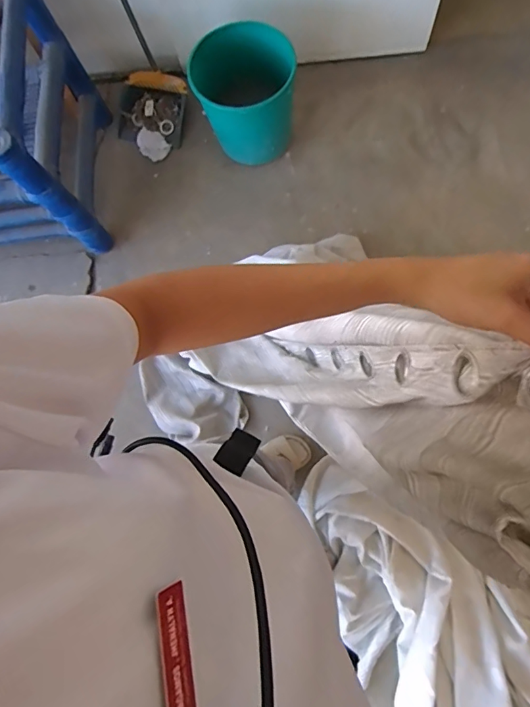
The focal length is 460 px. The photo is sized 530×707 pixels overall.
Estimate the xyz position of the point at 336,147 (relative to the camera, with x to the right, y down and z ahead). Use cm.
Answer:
(27.3, -78.8, 168.2)

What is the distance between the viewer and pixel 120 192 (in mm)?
1779

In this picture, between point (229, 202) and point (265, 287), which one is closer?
point (265, 287)

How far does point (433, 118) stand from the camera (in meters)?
1.68

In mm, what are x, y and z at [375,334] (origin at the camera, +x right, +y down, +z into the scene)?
(158, -29, 645)

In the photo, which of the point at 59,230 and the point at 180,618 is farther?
the point at 59,230

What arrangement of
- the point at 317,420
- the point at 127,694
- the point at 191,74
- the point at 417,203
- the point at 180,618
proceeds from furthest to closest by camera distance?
the point at 417,203
the point at 191,74
the point at 317,420
the point at 180,618
the point at 127,694

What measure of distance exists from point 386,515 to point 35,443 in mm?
1269

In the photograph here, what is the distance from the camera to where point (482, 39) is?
66.01 inches

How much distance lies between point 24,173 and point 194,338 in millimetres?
1127

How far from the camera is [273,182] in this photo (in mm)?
1692

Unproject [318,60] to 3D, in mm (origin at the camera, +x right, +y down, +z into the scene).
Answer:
(213, -1164, 1720)

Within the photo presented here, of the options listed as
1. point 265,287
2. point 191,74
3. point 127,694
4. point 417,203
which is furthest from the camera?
point 417,203

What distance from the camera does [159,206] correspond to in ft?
5.62

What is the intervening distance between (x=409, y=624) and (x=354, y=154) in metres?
1.53

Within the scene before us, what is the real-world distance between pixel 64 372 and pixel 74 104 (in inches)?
67.93

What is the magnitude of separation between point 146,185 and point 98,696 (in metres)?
1.79

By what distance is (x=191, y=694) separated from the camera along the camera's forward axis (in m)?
0.22

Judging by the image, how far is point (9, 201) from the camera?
1.37 m

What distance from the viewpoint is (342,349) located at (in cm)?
87.3

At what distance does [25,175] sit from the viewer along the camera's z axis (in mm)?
1249

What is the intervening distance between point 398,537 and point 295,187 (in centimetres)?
121.6

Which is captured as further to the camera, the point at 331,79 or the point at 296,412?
the point at 331,79
